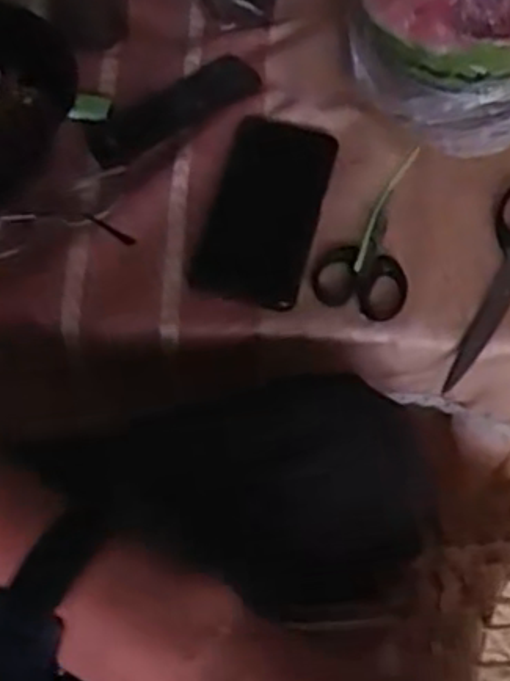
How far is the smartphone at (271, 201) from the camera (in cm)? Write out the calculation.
Edge pixels: (287, 122), (237, 300)
Real size across the view ≈ 13.7 cm
Apparent size = √((287 - 237)² + (300 - 122)²) = 185 px
Focal length ≈ 910 px
Distance = focal length × real size / apparent size = 910 × 13.7 / 185 = 67.4 cm
